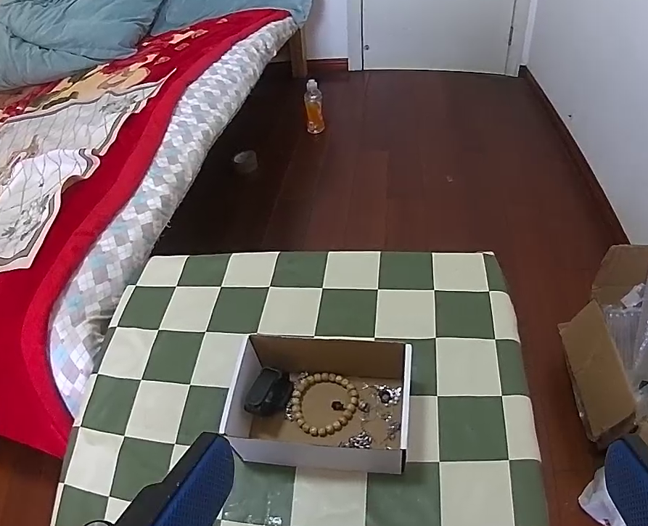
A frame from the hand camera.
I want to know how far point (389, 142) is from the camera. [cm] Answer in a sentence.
The depth is 176 centimeters.
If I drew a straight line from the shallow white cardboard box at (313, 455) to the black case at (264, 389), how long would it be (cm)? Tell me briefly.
About 9 centimeters.
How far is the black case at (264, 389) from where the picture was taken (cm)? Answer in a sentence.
That's 46 centimeters.
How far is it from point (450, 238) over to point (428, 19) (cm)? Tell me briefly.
Somewhere around 147 centimeters.
